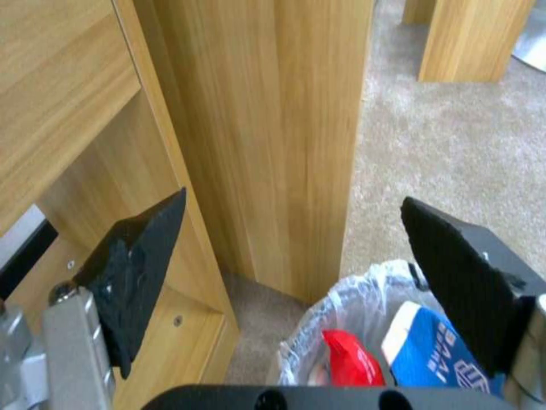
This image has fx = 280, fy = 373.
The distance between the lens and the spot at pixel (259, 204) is 43.6 centimetres.
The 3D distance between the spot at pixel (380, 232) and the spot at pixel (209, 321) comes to 42.8 centimetres.
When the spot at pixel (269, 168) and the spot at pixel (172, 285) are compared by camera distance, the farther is the spot at pixel (172, 285).
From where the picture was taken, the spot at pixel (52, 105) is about 15.5 centimetres away.
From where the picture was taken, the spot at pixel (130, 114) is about 25.0 centimetres away.
